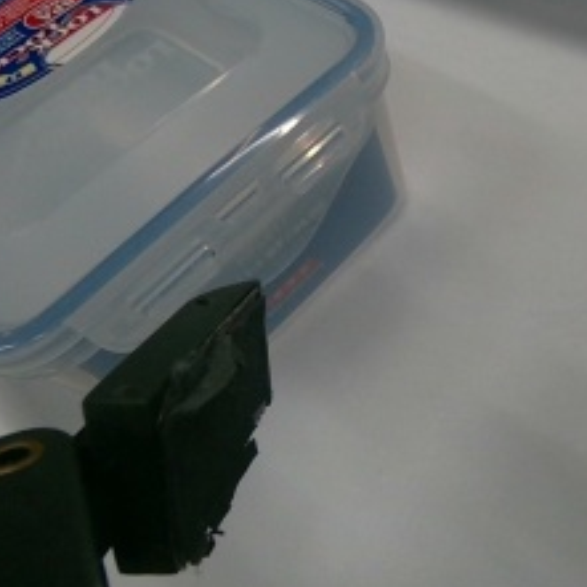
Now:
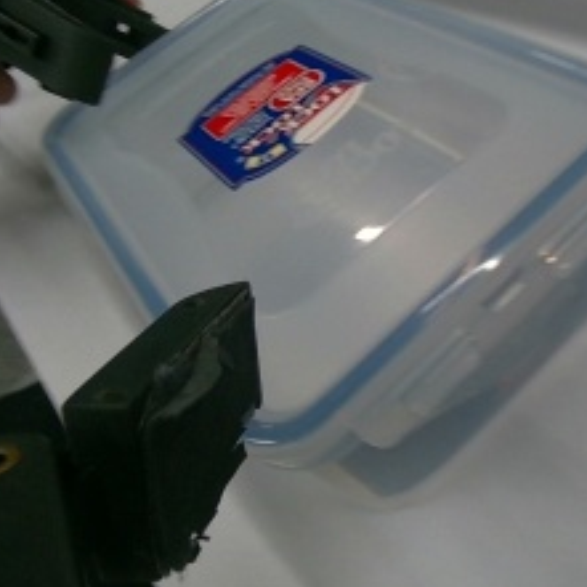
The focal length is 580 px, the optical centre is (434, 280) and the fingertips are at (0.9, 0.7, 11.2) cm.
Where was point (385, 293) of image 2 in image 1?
[130, 207]
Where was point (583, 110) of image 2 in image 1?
[330, 35]
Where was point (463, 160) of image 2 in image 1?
[212, 83]
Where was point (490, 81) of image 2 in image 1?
[247, 6]
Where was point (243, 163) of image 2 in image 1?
out of view
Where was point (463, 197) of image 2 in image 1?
[208, 117]
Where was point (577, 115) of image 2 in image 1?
[324, 40]
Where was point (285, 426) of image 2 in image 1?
[16, 333]
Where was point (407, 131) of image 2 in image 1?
[162, 53]
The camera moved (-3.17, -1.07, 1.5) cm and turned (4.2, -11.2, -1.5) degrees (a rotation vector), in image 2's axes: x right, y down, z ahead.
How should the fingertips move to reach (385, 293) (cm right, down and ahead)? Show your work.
Match in image 1: (130, 207)
Lens distortion: small
With the camera's turn undone = (130, 207) rotated by (-4.2, 11.2, 1.5) degrees = (265, 248)
Disparity in x = 265 - 385 = -120 px
Pixels from centre = 265 - 434 = -169 px
Depth = (focal length · move right - pixels from centre · move ahead) / disparity = (580 · (-3.17) - (-169) · 1.5) / (-120) = (-1838.6 - (-253.5)) / (-120) = -1585.1 / (-120) = 13.2 cm
Right of the camera = (x - centre x) · depth / focal length = (385 - 434) · 13.2 / 580 = -1.1 cm
Down from the camera = (y - centre y) · depth / focal length = (293 - 280) · 13.2 / 580 = 0.3 cm
Offset = (right, down, depth) - fingertips = (-1.1, 0.3, 13.2) - (0.9, 0.7, 11.2) = (-2.0, -0.4, 2.0) cm
If I closed now, would that point be between the fingertips? no
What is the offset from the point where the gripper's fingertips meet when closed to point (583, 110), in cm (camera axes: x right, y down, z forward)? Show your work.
Match in image 1: (330, 35)
Lens distortion: small
With the camera's turn undone = (330, 35) rotated by (-4.2, 11.2, 1.5) degrees = (451, 86)
Disparity in x = 451 - 583 = -132 px
Pixels from centre = 451 - 434 = 17 px
Depth = (focal length · move right - pixels from centre · move ahead) / disparity = (580 · (-3.17) - 17 · 1.5) / (-132) = (-1838.6 - 25.5) / (-132) = -1864.1 / (-132) = 14.1 cm
Right of the camera = (x - centre x) · depth / focal length = (583 - 434) · 14.1 / 580 = 3.6 cm
Down from the camera = (y - centre y) · depth / focal length = (110 - 280) · 14.1 / 580 = -4.1 cm
Offset = (right, down, depth) - fingertips = (3.6, -4.1, 14.1) - (0.9, 0.7, 11.2) = (2.7, -4.8, 2.9) cm
If I closed now, would that point be between the fingertips? no
